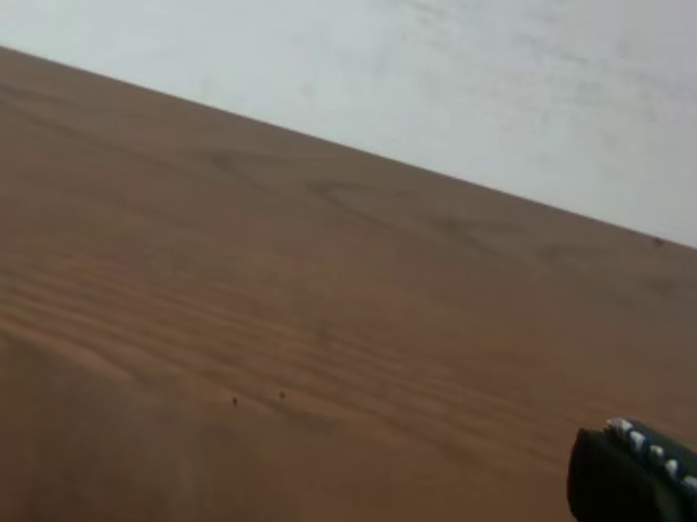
Query: At what distance from the camera does the spot at (368, 219) appear? (Unit: centimetres) A rough figure will do.
Result: 51 cm
Query: When you look at this picture and think about how far things are from the camera, which would you say is nearer, the spot at (290, 430) or the spot at (651, 211)?
Result: the spot at (290, 430)
Query: I'd like to know which is nearer the camera: the spot at (501, 231) or the spot at (181, 183).
Result: the spot at (181, 183)
Query: What's the depth of the spot at (615, 91) in this frame? (Unit: centimetres) A rough figure will do.
Result: 58 cm
Query: does the spot at (159, 3) exceed 40 cm in distance from the camera
Yes or no?
Result: yes
